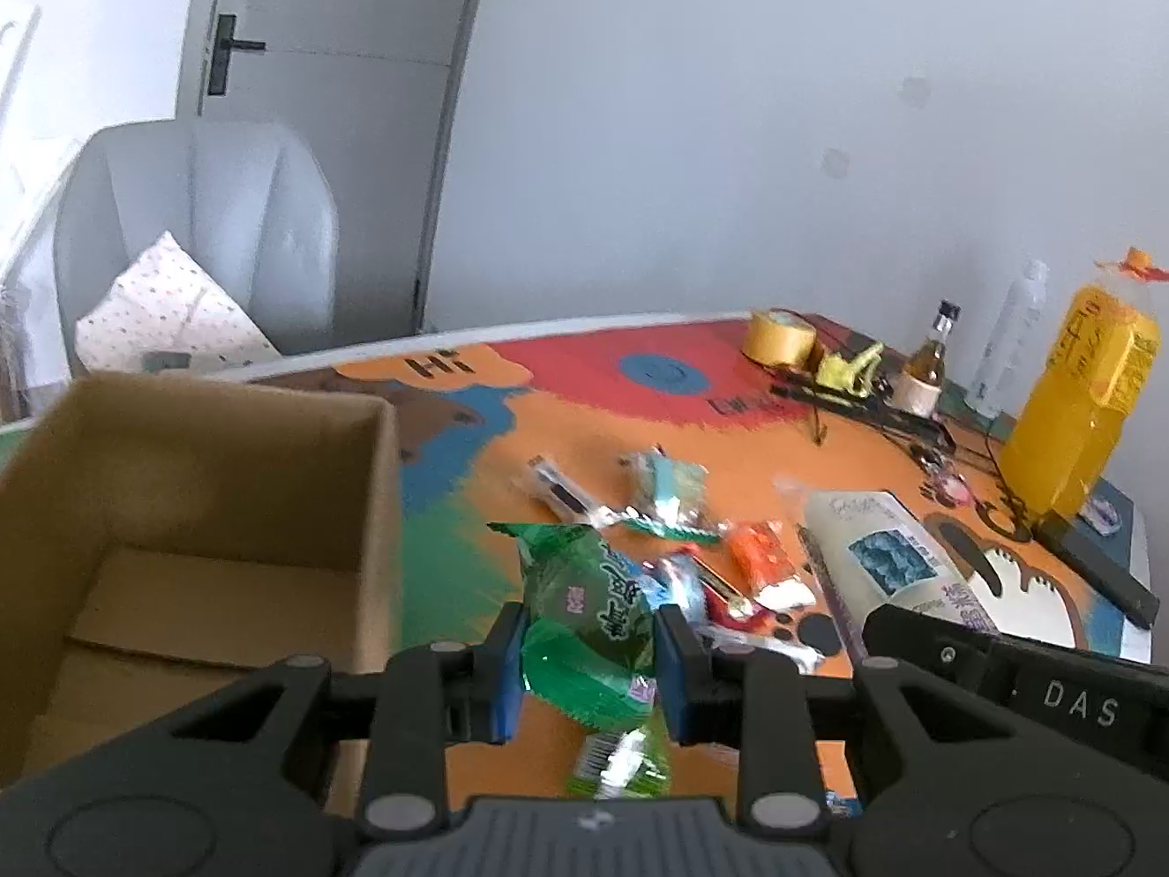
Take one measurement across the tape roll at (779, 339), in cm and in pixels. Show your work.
Real size ≈ 8.4 cm
Edges: (747, 329), (812, 352)
Size in the image = √((812 − 747)² + (352 − 329)²) = 69 px
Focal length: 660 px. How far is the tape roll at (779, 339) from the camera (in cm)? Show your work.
Distance from the camera = focal length × real size ÷ size in the image = 660 × 8.4 ÷ 69 = 80.3 cm
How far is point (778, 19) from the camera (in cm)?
104.4
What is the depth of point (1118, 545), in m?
0.580
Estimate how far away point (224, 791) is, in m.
0.057
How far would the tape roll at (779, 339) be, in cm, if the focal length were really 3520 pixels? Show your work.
Distance from the camera = focal length × real size ÷ size in the image = 3520 × 8.4 ÷ 69 = 428.5 cm
